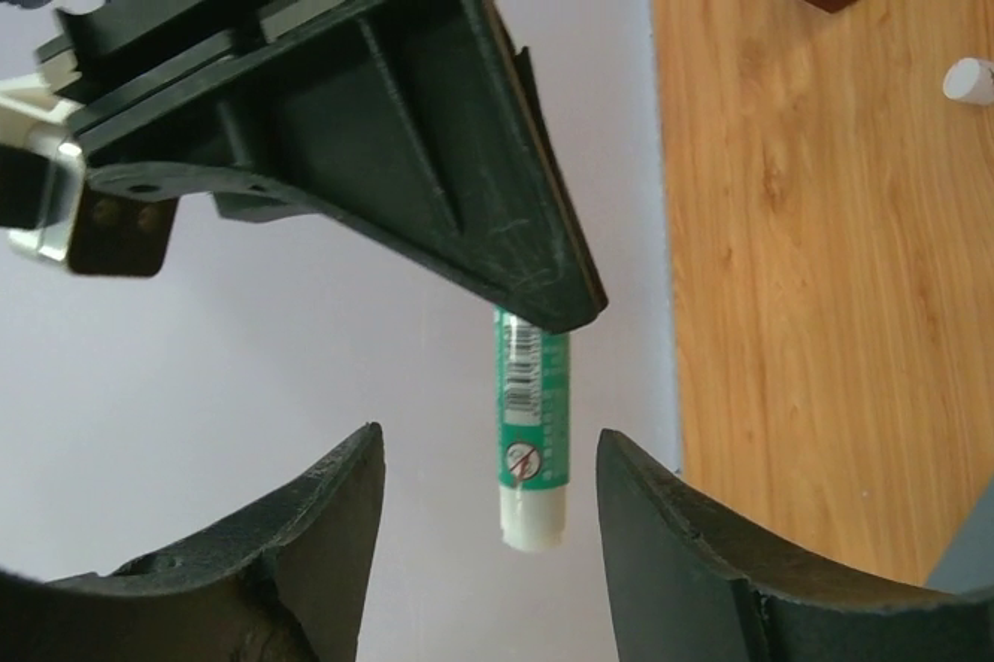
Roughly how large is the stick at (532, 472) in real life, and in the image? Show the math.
True size ≈ 5.9 cm
Edges: (532, 325), (532, 552)
Size in the image = 552 - 325 = 227 px
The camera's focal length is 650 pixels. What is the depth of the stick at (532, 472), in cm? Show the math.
Distance = focal length * true size / size in the image = 650 * 5.9 / 227 = 16.9 cm
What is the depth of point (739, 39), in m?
0.535
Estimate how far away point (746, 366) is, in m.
0.509
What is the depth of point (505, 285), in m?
0.148
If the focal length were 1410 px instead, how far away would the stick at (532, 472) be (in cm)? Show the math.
Distance = focal length * true size / size in the image = 1410 * 5.9 / 227 = 36.6 cm
